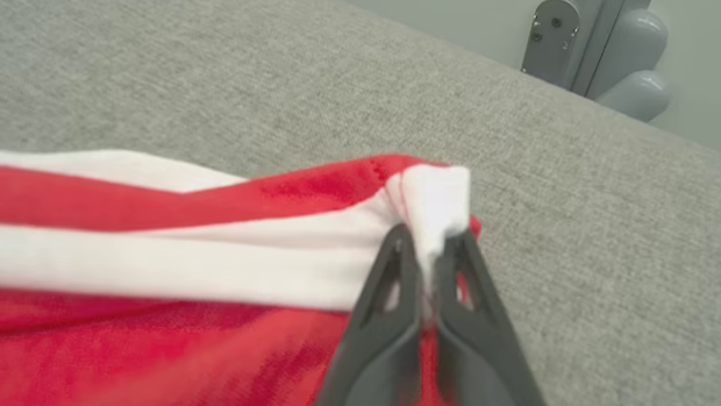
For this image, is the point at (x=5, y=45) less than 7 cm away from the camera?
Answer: No
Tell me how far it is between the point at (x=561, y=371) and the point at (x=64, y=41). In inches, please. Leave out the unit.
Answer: 5
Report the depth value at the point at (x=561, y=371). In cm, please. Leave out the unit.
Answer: 9
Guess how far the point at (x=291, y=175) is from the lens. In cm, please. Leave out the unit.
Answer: 12
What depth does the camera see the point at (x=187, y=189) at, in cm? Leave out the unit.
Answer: 11
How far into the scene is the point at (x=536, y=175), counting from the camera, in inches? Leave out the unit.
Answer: 5
